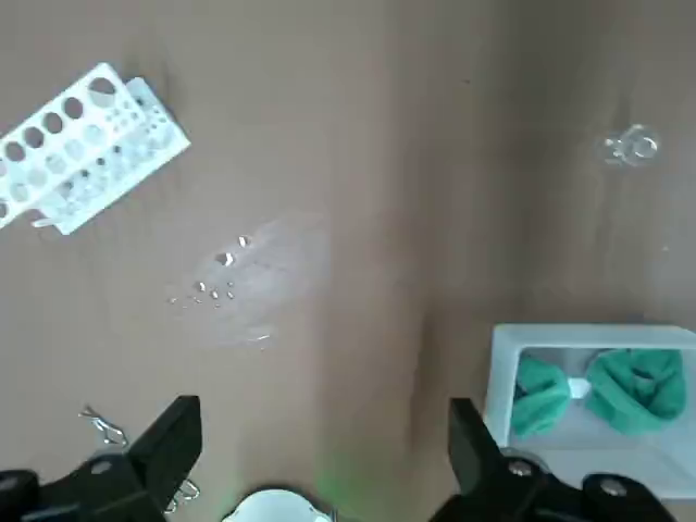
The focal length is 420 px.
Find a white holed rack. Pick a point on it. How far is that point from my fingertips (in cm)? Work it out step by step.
Where the fingertips would meet: pixel (327, 403), depth ≈ 15.6 cm
White holed rack: pixel (104, 135), depth ≈ 45.9 cm
Forward = object depth − fingertip depth = 45.9 − 15.6 = 30.3 cm
Right of the fingertips ≈ -26.0 cm
Down from the fingertips ≈ -19.5 cm
Total distance = √(forward² + right² + down²) = √(30.3² + (-26.0)² + (-19.5)²) = 44.4 cm
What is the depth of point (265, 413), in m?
0.671
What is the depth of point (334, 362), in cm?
65.2
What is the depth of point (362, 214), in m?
0.594
